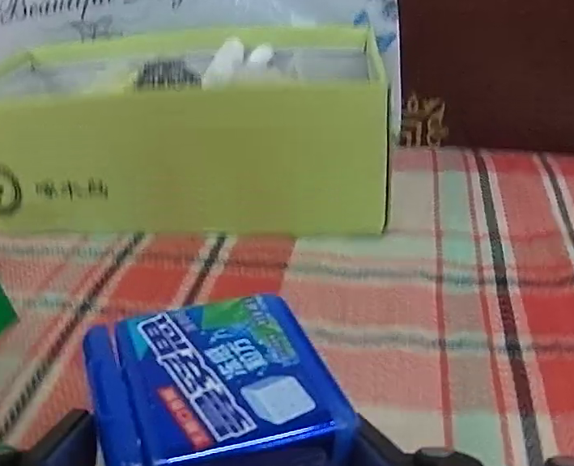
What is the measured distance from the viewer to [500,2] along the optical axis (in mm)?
406

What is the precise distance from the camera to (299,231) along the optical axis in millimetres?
336

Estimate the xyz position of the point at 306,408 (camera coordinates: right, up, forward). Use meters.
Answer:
(0.004, -0.035, 0.116)

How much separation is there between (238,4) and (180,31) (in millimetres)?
51

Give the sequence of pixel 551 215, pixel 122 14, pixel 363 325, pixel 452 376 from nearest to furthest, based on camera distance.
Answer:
pixel 452 376, pixel 363 325, pixel 551 215, pixel 122 14

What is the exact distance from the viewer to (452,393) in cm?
23.1

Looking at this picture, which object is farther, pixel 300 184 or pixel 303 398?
pixel 300 184

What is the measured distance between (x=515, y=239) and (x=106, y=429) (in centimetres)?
27.6

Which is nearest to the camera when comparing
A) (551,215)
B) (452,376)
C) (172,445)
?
(172,445)

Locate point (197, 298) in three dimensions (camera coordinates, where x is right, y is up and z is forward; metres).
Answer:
(-0.044, -0.032, 0.291)

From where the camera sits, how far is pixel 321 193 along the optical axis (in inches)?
12.69

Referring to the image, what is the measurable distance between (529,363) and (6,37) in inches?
18.54

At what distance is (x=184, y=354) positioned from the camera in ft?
0.42

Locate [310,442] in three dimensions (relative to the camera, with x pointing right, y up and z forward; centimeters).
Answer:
(0.5, -4.0, 11.1)

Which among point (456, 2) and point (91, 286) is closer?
point (91, 286)

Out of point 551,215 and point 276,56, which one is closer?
point 551,215

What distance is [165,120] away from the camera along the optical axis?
306 mm

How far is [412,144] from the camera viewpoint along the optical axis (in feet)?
1.54

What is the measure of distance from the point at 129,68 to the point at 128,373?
0.37 m

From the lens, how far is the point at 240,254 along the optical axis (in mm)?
325

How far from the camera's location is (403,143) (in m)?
0.47

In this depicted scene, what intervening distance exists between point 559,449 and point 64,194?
0.29 m

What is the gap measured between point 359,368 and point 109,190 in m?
0.18
